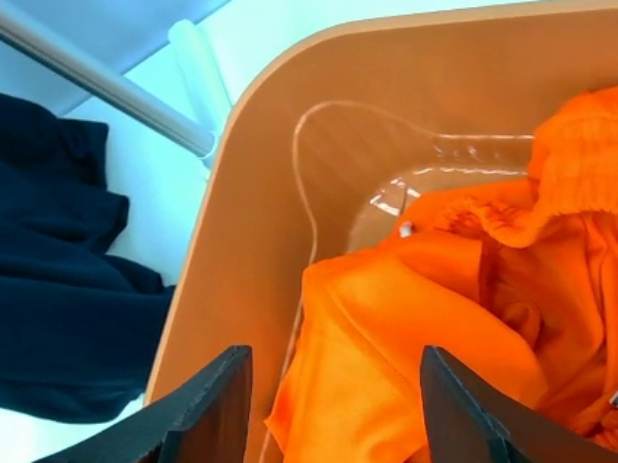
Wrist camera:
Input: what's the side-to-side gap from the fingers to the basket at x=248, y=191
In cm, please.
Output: left: 5.2
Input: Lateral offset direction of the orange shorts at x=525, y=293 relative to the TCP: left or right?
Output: right
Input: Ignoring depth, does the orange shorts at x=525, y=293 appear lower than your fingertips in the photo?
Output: no
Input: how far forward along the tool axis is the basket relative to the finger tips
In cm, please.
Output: 18.0
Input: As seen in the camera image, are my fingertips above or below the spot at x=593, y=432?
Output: above
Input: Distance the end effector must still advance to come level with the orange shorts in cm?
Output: 13.6
